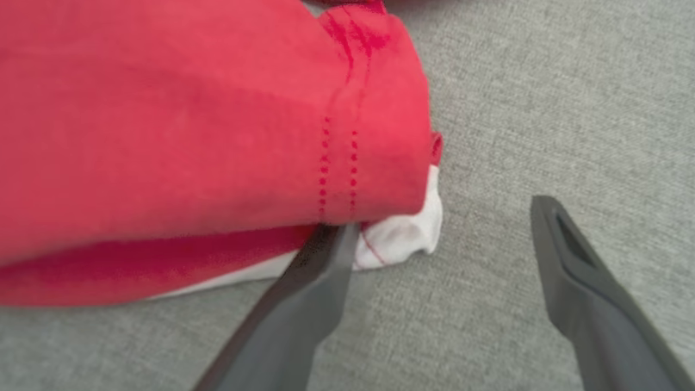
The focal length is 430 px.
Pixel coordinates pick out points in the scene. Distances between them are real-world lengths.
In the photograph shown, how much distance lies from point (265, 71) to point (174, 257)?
0.051 meters

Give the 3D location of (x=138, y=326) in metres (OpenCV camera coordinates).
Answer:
(-0.049, 0.031, 0.112)

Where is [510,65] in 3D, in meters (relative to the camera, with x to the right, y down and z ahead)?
(0.052, -0.042, 0.130)

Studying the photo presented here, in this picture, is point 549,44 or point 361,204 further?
point 549,44

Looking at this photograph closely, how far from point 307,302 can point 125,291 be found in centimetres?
5.3

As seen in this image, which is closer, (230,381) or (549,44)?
(230,381)

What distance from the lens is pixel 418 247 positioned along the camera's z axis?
0.104 metres

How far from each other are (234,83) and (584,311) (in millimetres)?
78

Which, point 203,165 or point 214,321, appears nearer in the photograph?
point 203,165

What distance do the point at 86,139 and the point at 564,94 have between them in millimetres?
124

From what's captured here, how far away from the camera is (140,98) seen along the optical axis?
0.090 meters

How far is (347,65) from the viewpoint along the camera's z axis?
10.0 centimetres

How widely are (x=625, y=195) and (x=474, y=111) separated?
5.0 cm

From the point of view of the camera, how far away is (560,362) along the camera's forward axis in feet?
0.317

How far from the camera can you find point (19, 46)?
0.102 meters

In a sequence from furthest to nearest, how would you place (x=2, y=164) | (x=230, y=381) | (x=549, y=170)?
(x=549, y=170), (x=2, y=164), (x=230, y=381)

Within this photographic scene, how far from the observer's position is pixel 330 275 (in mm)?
87

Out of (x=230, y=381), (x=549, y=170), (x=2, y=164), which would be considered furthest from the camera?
(x=549, y=170)

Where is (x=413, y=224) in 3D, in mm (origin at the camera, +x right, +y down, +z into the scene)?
(16, 7, 102)

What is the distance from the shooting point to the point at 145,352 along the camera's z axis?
11.0 cm

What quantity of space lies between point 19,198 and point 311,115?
0.057 metres

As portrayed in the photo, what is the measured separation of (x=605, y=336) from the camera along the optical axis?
0.065 m

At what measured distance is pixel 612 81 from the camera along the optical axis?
12.6cm
